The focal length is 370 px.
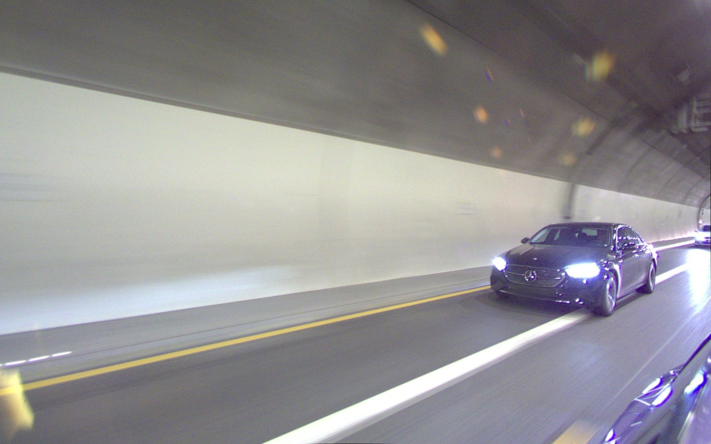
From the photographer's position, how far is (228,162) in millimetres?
6231

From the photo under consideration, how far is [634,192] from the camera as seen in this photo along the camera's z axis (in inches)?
868

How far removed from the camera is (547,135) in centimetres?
1263

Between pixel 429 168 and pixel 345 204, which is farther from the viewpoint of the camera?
pixel 429 168

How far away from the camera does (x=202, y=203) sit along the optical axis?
19.6 ft

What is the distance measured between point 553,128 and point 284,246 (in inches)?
412

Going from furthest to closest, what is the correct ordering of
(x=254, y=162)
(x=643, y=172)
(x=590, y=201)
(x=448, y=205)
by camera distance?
(x=643, y=172), (x=590, y=201), (x=448, y=205), (x=254, y=162)

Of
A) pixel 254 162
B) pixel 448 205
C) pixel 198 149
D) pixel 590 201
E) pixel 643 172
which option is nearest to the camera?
pixel 198 149

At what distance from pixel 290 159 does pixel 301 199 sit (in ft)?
2.54

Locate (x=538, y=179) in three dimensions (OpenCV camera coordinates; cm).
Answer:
(691, -136, 1355)

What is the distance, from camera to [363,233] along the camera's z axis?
323 inches

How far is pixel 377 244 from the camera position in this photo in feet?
27.5

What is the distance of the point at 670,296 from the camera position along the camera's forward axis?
7315mm

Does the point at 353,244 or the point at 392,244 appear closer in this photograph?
the point at 353,244

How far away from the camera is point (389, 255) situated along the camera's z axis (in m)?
8.51

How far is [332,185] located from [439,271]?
3815mm

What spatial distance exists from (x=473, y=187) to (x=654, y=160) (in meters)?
17.2

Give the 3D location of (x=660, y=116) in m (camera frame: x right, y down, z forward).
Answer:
(13.88, -4.37, 16.50)

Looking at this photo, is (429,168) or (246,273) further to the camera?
(429,168)

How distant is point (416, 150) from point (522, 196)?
6087 millimetres

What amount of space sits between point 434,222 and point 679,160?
24155 millimetres

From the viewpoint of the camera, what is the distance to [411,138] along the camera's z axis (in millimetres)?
8842

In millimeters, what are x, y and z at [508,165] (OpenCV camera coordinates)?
(5208, -1645, 12094)
